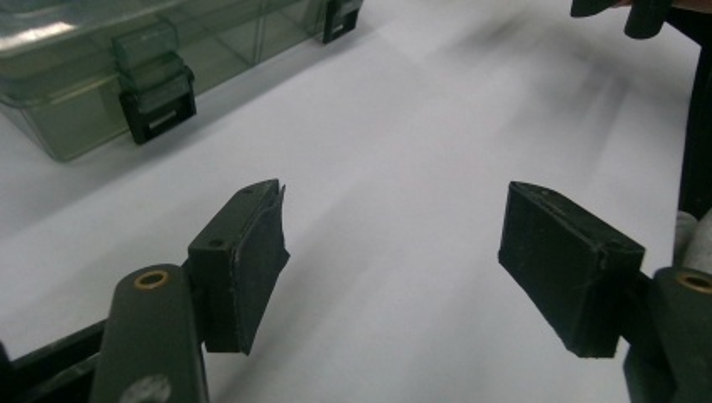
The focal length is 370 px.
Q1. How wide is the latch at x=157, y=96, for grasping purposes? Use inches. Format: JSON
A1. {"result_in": 1}

